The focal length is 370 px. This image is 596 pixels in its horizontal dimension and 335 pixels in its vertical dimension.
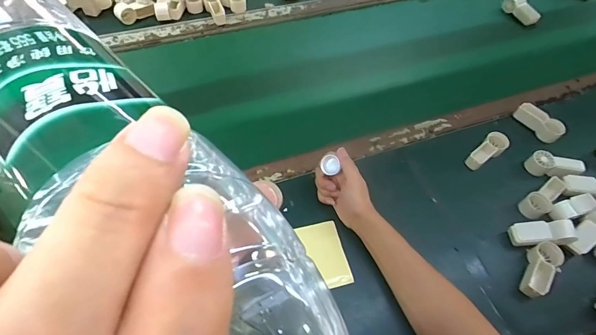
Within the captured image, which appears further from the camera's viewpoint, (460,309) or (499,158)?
(499,158)

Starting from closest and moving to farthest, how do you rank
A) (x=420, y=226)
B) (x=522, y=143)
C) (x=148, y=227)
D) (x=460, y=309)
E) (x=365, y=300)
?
(x=148, y=227)
(x=460, y=309)
(x=365, y=300)
(x=420, y=226)
(x=522, y=143)

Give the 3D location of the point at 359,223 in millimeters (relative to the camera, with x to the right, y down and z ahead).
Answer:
(96, 88, 575)

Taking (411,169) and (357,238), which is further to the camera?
(411,169)

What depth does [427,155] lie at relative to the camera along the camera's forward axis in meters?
0.68

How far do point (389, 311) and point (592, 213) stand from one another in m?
0.38

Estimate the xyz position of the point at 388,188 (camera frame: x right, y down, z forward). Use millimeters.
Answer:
(169, 39, 691)

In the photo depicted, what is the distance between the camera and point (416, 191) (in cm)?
67.5

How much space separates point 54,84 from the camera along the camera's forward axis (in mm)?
97

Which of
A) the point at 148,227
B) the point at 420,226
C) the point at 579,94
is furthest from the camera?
the point at 579,94

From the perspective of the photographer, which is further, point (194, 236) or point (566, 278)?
point (566, 278)

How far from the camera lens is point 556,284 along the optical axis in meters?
0.58

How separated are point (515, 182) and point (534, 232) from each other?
0.371 ft

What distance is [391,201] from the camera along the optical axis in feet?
2.23

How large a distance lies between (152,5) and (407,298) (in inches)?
33.15

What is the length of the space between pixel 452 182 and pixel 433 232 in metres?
0.10

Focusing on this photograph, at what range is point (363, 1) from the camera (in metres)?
1.03

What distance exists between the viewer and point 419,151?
2.230 feet

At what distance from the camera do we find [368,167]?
0.71m

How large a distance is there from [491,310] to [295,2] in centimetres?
85.3

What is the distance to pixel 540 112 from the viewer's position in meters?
0.73

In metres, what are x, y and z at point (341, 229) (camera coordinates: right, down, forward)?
(0.073, 0.103, 0.614)

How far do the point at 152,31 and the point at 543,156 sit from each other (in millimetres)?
886
